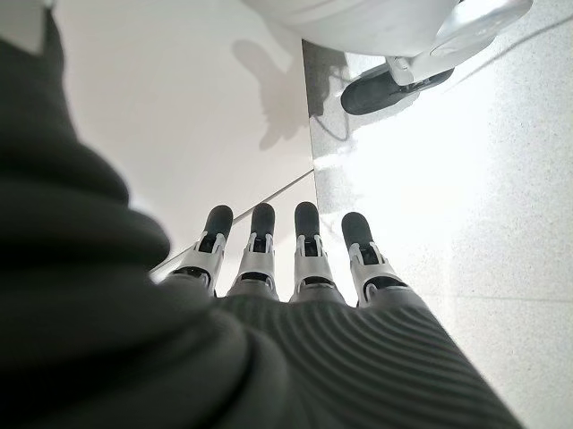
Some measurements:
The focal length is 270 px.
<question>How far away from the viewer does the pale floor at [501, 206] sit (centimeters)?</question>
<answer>48.4 cm.</answer>
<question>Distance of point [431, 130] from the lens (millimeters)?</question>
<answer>About 493 mm from the camera.</answer>
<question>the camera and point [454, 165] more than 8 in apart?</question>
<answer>Yep.</answer>
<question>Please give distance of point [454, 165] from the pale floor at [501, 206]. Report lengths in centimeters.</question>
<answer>Looks like 11.0 cm.</answer>
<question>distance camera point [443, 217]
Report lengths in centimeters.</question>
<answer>52.6 cm.</answer>
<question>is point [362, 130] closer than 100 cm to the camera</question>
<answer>Yep.</answer>
